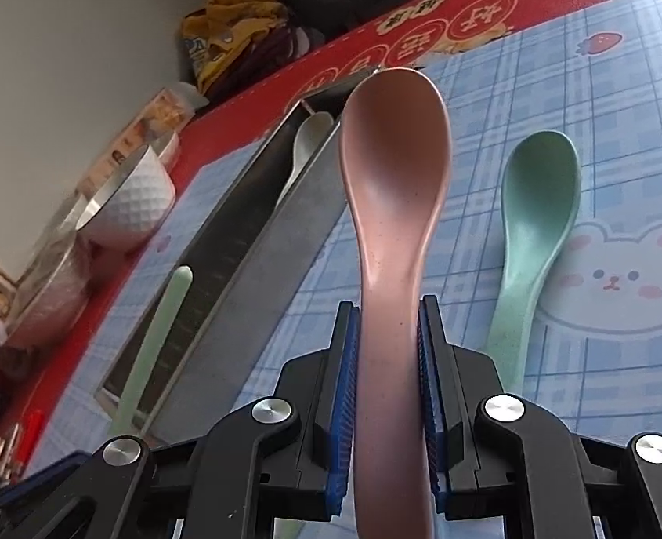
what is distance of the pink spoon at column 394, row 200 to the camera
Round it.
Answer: 14 centimeters.
